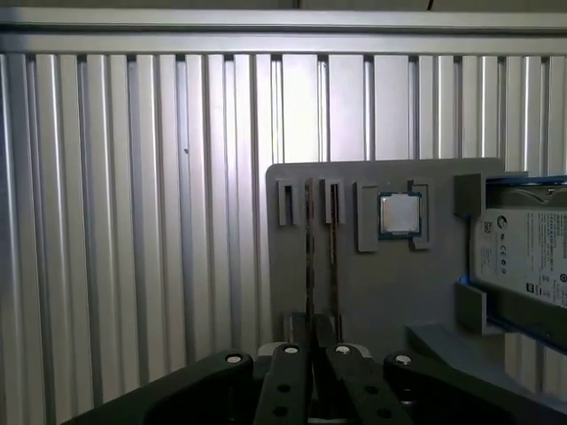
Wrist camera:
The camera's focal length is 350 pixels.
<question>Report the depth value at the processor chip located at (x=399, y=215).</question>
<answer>The depth is 28 cm.</answer>
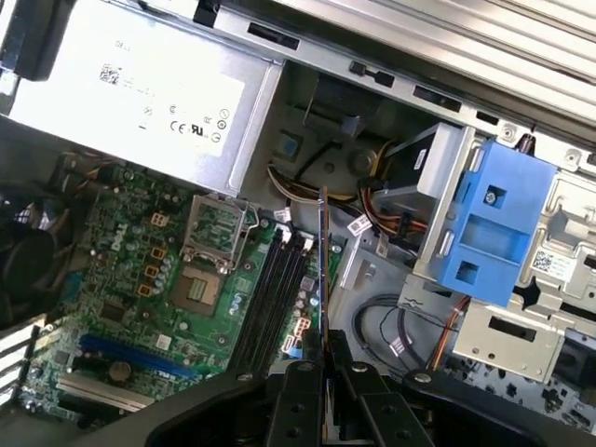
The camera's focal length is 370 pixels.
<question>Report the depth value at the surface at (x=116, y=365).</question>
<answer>The depth is 34 cm.</answer>
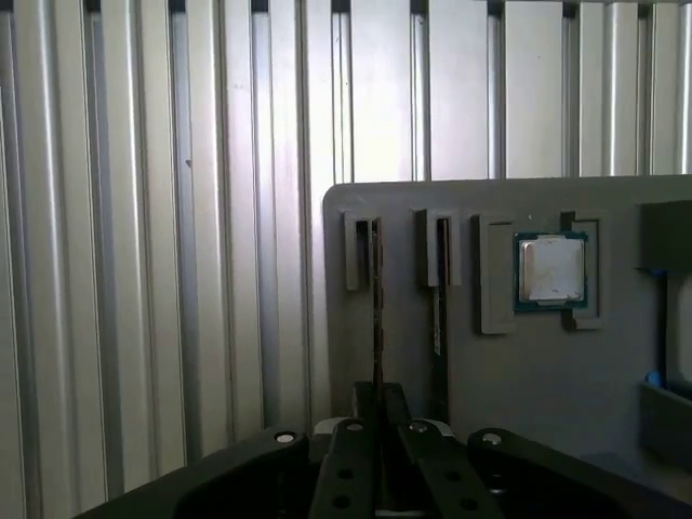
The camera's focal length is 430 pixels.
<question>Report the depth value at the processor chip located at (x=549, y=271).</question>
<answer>The depth is 20 cm.</answer>
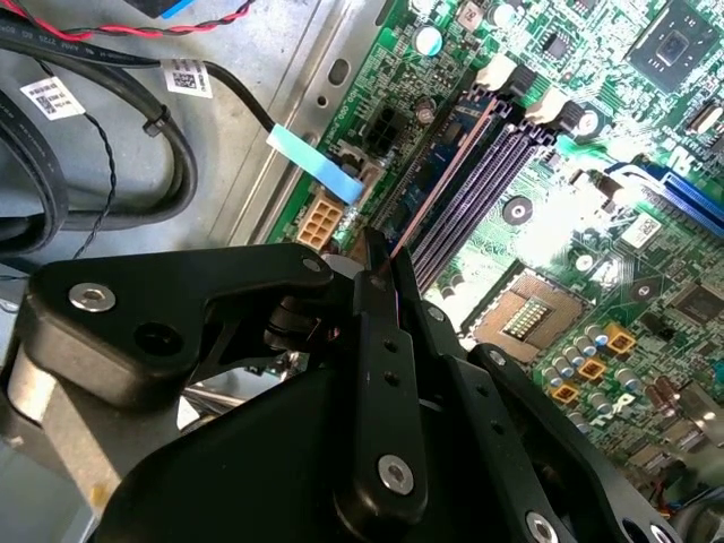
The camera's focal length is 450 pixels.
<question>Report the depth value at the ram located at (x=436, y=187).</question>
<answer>The depth is 14 cm.</answer>
